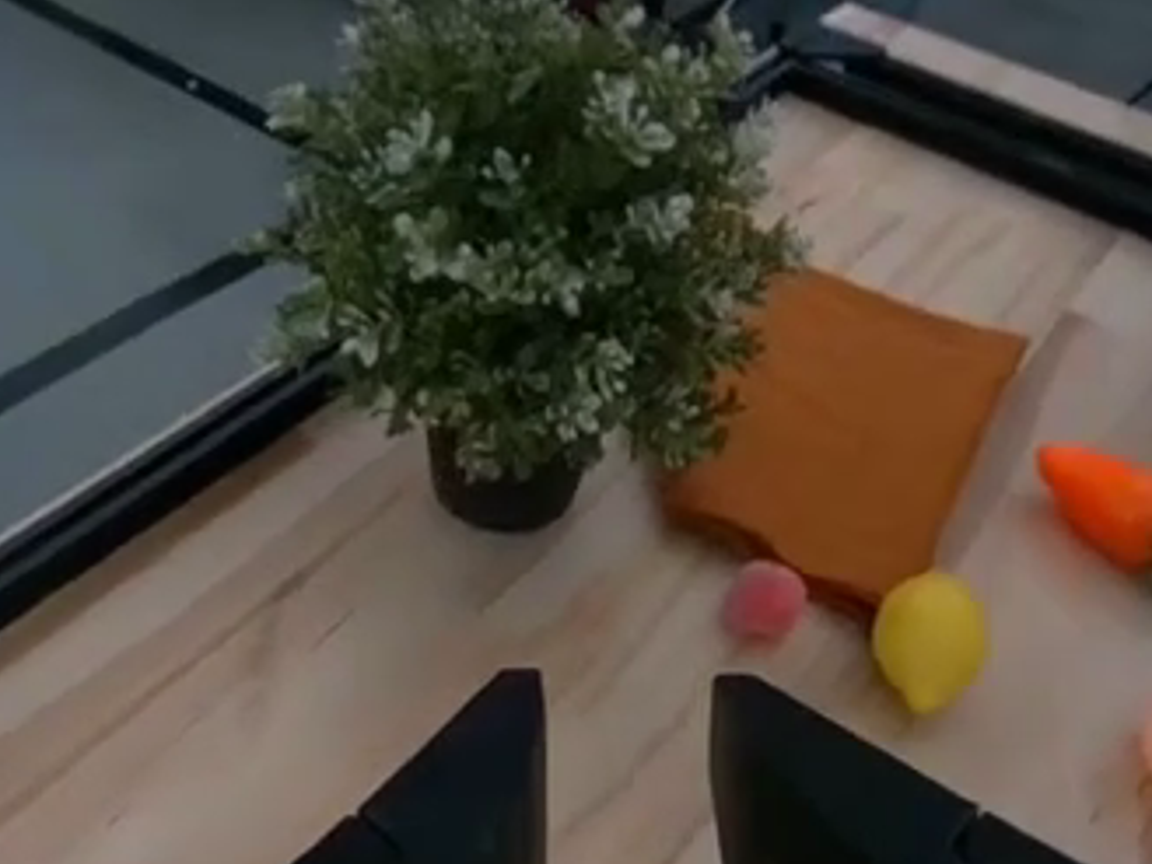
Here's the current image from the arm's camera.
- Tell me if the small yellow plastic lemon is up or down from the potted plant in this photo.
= down
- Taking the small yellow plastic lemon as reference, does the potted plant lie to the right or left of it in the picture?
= left
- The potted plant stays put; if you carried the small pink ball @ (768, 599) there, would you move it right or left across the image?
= left
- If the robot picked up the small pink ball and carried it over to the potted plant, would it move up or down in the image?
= up
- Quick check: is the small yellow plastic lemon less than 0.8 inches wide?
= nope
